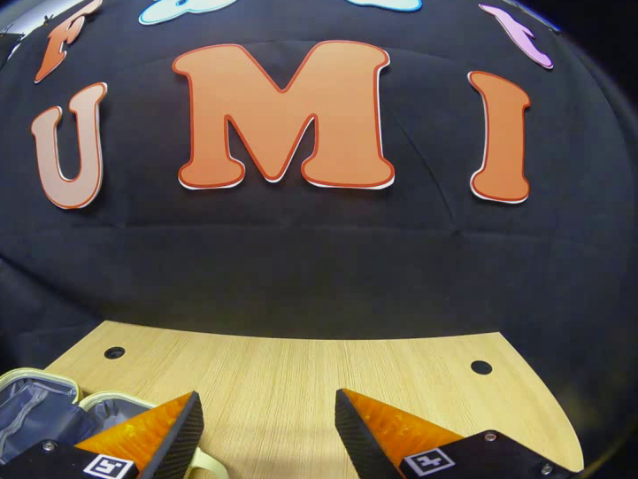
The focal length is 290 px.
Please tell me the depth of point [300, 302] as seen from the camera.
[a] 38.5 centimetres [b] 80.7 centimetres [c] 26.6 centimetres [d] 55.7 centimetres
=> [d] 55.7 centimetres
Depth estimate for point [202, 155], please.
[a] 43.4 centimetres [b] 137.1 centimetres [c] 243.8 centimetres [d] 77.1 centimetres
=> [a] 43.4 centimetres
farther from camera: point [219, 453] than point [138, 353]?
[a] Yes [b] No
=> [b] No
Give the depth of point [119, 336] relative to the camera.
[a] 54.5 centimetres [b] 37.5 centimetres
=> [a] 54.5 centimetres
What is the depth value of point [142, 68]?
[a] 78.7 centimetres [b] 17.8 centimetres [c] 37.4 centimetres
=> [c] 37.4 centimetres
